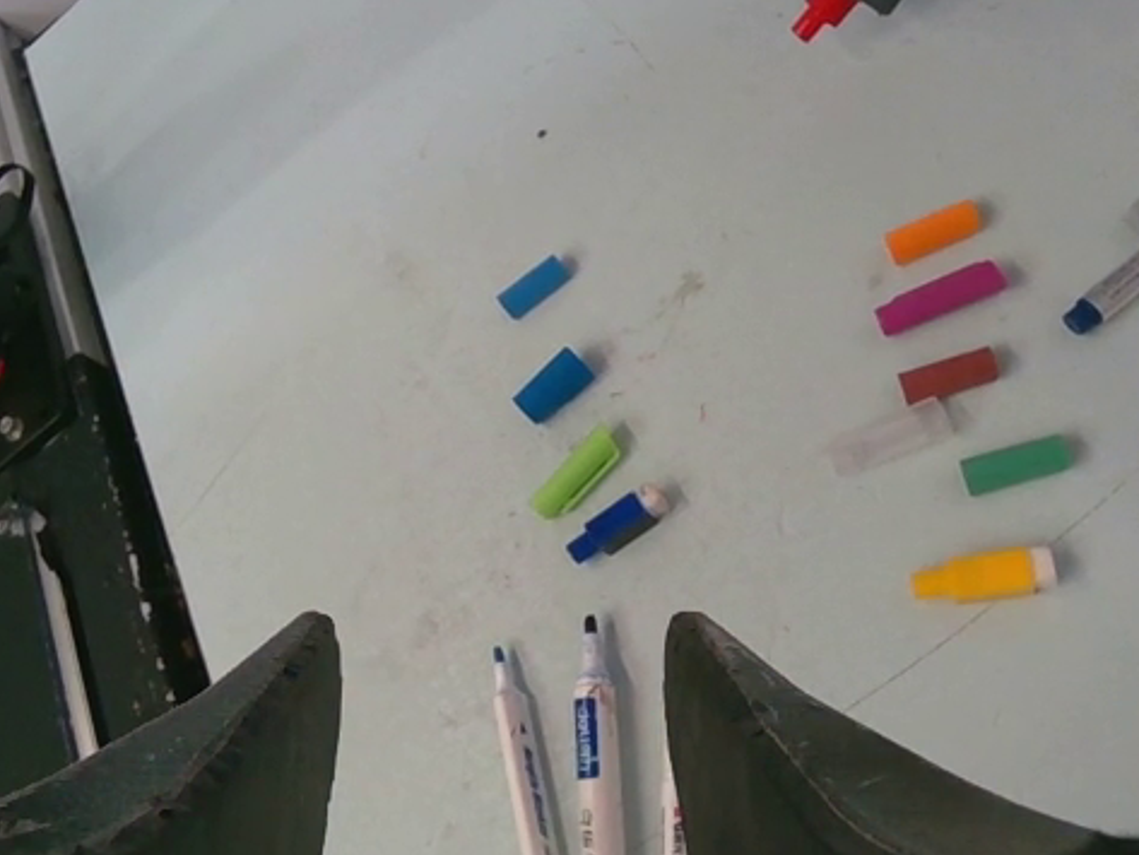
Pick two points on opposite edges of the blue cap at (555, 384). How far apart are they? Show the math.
True span ≈ 3.0 cm
Endpoints: (527, 413), (582, 359)
Span in the image = sqrt((582 - 527)^2 + (413 - 359)^2) = 77 px
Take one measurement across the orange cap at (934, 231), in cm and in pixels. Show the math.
True span ≈ 3.3 cm
Endpoints: (889, 252), (981, 211)
Span in the image = sqrt((981 - 889)^2 + (252 - 211)^2) = 101 px
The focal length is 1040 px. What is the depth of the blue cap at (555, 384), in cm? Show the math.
Distance = focal length * true span / span in the image = 1040 * 3.0 / 77 = 40.5 cm
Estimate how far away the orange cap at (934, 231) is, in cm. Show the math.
Distance = focal length * true span / span in the image = 1040 * 3.3 / 101 = 34.0 cm
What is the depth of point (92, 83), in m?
0.667
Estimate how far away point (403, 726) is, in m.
0.407
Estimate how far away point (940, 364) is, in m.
0.347
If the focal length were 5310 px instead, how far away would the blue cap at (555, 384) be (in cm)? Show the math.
Distance = focal length * true span / span in the image = 5310 * 3.0 / 77 = 206.9 cm
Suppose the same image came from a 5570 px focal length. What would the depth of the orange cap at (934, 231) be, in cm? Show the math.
Distance = focal length * true span / span in the image = 5570 * 3.3 / 101 = 182.0 cm
